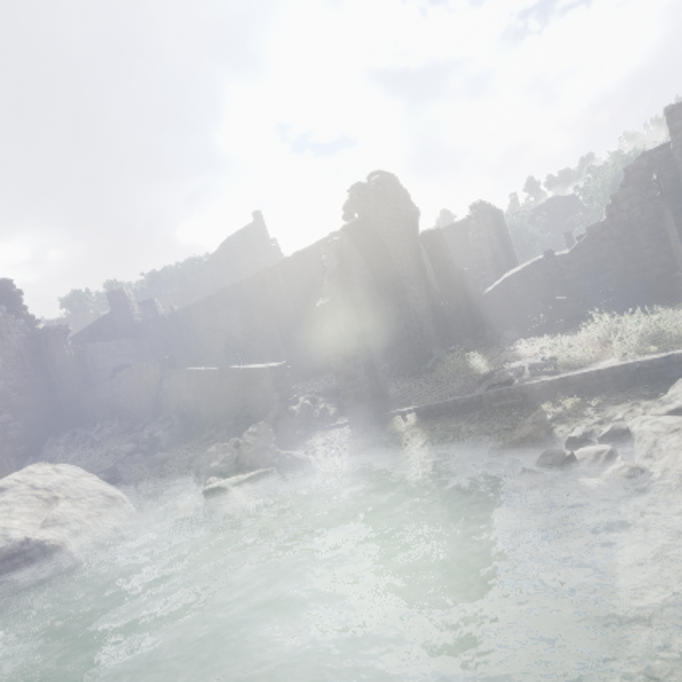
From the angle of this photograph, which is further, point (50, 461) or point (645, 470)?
point (50, 461)

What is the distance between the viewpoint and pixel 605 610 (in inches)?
229

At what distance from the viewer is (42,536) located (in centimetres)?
1096

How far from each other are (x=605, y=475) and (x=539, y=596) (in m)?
2.30

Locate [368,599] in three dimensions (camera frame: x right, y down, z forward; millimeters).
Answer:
(451, 4285, 8168)

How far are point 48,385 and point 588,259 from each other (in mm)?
27792

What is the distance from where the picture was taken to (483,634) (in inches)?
253

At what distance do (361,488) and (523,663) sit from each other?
19.9ft

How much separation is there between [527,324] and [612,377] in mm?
10296

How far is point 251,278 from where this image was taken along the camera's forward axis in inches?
1213

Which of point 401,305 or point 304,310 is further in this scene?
point 304,310

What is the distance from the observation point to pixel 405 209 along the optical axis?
838 inches

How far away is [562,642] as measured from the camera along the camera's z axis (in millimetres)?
5853

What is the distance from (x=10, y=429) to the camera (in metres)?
24.8

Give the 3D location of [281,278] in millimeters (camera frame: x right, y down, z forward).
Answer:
(-3348, -3427, 29264)

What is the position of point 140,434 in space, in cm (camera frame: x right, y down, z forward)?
(-849, 398, 2139)

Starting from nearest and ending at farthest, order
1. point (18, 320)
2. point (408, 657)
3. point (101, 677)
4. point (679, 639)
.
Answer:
point (679, 639) < point (408, 657) < point (101, 677) < point (18, 320)

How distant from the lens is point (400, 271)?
1935 centimetres

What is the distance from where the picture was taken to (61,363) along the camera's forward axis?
2832cm

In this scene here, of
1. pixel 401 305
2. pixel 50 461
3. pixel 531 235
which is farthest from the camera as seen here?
pixel 531 235

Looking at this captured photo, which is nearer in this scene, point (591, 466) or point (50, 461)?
point (591, 466)

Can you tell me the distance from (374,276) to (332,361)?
5.05m

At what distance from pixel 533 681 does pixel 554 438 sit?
5.38m
